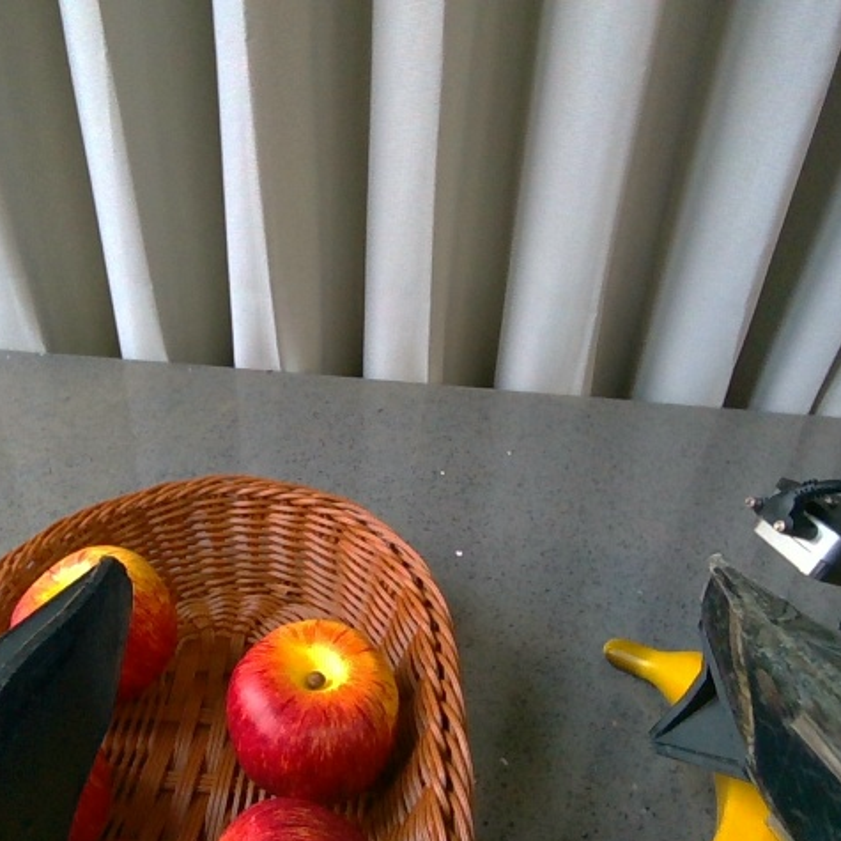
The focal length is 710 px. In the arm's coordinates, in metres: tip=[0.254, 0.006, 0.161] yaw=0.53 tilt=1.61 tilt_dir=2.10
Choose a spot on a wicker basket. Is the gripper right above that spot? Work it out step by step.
Wicker basket: pixel (254, 553)
Going straight down, the gripper lands: below the picture
Error right in the picture: about -0.056 m
Error up in the picture: about 0.259 m
Picture right, in the arm's axes = (cos(yaw), sin(yaw)) = (cos(0.53), sin(0.53)) = (0.863, 0.506)
Picture up, in the arm's axes = (-sin(yaw), cos(yaw)) = (-0.506, 0.863)
Move = error right * picture right + error up * picture up = -0.056 * (0.863, 0.506) + 0.259 * (-0.506, 0.863) = (-0.179, 0.195) m
Goal = tip + move = (0.254, 0.006) + (-0.179, 0.195) = (0.075, 0.201) m
Length of the move = sqrt((-0.179)^2 + 0.195^2) = 0.265 m
Lined up (within 0.02 m)? 0.265 >= 0.02, so no
